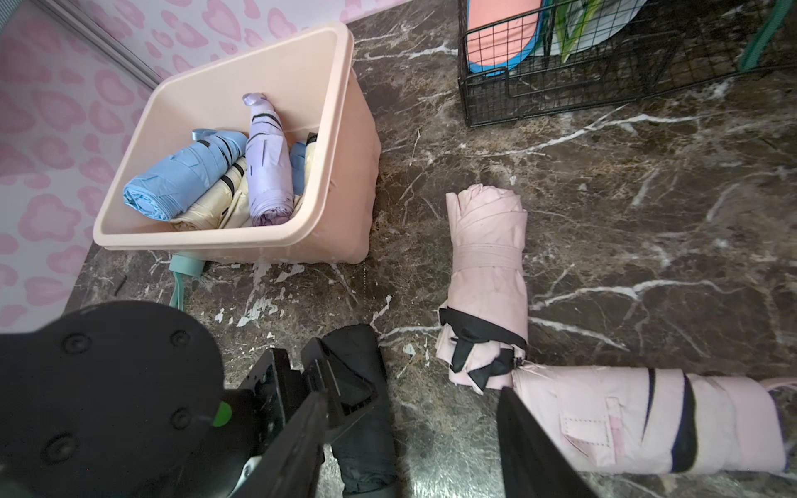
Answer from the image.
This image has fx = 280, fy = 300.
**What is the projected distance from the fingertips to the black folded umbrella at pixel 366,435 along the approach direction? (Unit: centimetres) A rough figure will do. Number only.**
9

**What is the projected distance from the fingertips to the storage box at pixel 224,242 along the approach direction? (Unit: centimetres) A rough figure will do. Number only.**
14

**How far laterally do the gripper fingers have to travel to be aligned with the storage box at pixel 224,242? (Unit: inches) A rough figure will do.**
6 left

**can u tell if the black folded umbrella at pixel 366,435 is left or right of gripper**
left

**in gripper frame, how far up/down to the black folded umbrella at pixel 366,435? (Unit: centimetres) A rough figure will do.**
16 down

